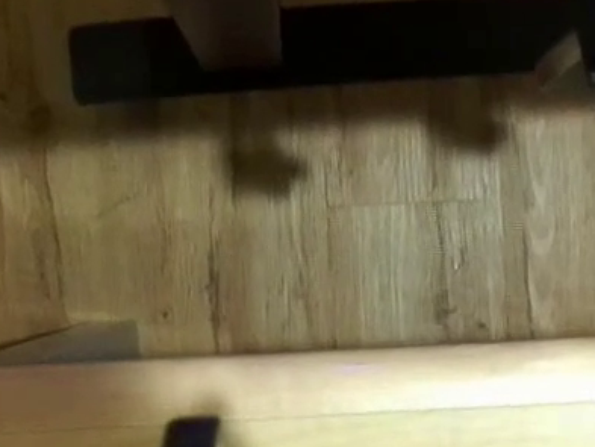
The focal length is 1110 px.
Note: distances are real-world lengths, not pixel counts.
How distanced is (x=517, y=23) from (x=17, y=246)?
59.2cm

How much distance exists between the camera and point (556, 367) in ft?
1.549

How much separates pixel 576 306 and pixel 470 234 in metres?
0.149

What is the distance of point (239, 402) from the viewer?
46.7cm

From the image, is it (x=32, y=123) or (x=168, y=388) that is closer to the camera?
(x=168, y=388)

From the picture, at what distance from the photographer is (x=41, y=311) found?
4.088 feet

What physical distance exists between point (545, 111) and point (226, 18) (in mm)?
514

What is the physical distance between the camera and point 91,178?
1.252m

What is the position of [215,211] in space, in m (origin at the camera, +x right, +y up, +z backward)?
(-0.091, 0.012, -1.252)

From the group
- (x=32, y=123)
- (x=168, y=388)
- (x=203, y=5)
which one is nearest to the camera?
(x=168, y=388)

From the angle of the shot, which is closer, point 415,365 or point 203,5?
point 415,365

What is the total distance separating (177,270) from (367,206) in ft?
0.735

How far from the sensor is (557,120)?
126.5 centimetres

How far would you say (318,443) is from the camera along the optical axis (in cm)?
46.6

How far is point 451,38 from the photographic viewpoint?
118.6 centimetres

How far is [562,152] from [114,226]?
51.0 centimetres

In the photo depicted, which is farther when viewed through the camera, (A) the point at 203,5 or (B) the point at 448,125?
(B) the point at 448,125

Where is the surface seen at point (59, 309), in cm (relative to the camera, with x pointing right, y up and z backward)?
(-26.6, -9.8, -124.7)

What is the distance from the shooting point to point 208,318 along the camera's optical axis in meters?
1.249

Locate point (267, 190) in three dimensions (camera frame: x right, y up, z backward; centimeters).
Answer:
(-3.4, 3.5, -125.4)

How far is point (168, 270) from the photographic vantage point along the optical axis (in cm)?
124.9

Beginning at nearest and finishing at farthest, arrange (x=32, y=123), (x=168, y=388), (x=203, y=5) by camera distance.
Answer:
(x=168, y=388)
(x=203, y=5)
(x=32, y=123)

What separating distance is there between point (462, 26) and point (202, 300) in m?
0.408
